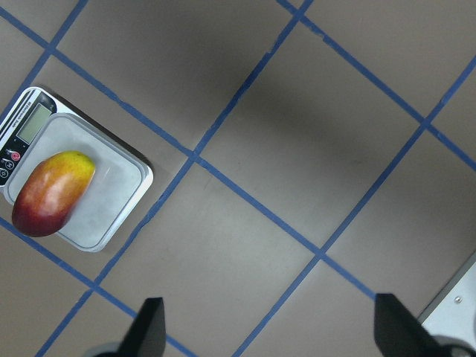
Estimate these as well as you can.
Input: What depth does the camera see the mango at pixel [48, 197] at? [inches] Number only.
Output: 15.6
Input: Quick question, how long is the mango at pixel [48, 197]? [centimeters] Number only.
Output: 11.2
